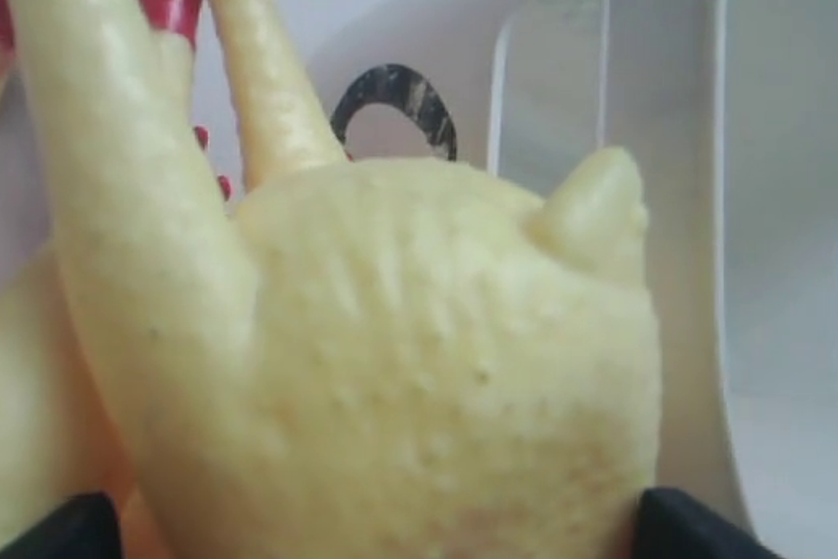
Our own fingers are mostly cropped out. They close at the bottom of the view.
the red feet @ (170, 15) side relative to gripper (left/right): left
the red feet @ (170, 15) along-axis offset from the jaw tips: 6.7 cm
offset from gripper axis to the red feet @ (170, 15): left: 3.9 cm; up: 7.6 cm
